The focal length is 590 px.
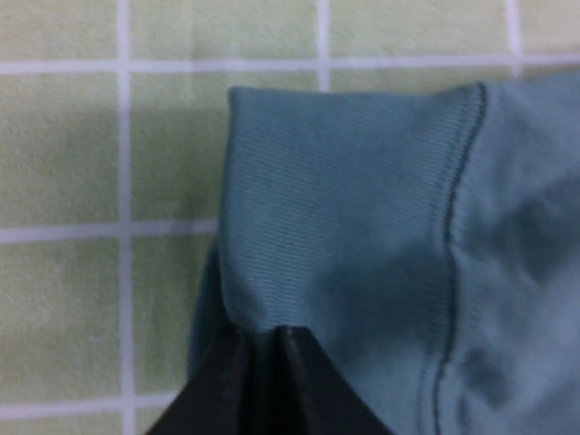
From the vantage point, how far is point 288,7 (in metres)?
0.151

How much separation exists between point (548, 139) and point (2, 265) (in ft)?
0.441

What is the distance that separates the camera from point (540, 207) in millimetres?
151

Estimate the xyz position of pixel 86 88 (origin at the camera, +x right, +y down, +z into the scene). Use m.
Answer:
(-0.048, -0.031, 0.139)

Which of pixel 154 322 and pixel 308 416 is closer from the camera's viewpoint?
pixel 308 416

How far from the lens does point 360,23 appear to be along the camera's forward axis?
153 millimetres

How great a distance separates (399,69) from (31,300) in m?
0.105

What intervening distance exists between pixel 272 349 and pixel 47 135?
7.3cm

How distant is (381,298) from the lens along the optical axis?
138 millimetres

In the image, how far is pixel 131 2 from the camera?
147 millimetres

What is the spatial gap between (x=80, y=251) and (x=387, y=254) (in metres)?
0.072

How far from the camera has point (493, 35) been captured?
15.7 centimetres

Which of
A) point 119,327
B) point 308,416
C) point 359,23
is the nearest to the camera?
point 308,416

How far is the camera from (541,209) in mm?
151

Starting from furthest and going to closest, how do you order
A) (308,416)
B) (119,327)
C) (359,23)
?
1. (359,23)
2. (119,327)
3. (308,416)

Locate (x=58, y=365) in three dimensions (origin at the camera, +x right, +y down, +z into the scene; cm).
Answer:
(-5.3, 3.4, 13.2)

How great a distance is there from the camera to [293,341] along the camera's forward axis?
0.105m

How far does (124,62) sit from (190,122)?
0.022 meters

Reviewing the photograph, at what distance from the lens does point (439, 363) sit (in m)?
0.140

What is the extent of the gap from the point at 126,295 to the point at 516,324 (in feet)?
0.300

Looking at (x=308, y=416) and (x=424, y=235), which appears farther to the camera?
(x=424, y=235)

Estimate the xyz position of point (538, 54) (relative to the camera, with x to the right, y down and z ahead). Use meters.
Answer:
(0.064, -0.042, 0.158)
